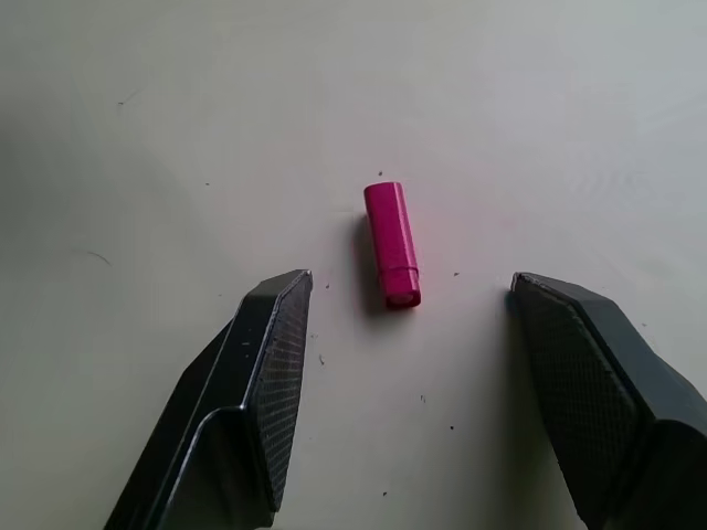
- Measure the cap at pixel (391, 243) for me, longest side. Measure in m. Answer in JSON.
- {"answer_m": 0.031}
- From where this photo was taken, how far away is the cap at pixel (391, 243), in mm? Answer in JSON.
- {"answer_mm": 100}
